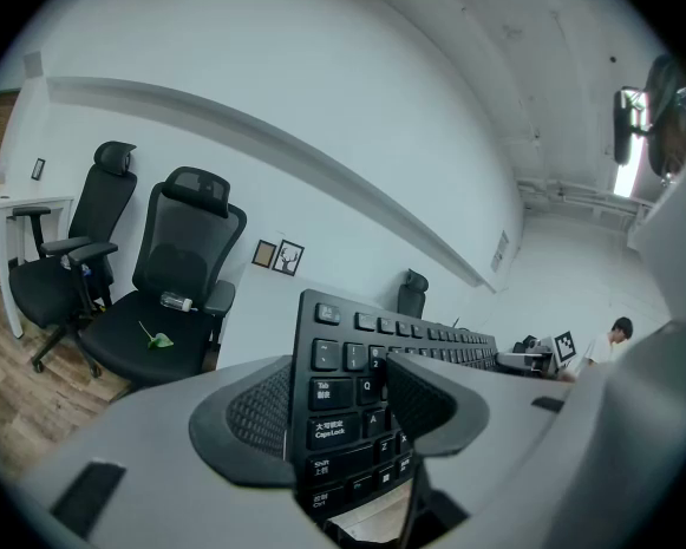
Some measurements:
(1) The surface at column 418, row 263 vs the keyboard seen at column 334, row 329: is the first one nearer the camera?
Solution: nope
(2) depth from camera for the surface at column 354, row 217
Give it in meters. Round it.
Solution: approximately 0.95 meters
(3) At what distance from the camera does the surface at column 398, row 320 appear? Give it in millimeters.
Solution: approximately 117 millimeters
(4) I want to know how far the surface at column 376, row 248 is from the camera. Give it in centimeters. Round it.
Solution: approximately 108 centimeters
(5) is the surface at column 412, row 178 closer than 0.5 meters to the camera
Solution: nope
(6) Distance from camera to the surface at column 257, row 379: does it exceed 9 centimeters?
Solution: nope
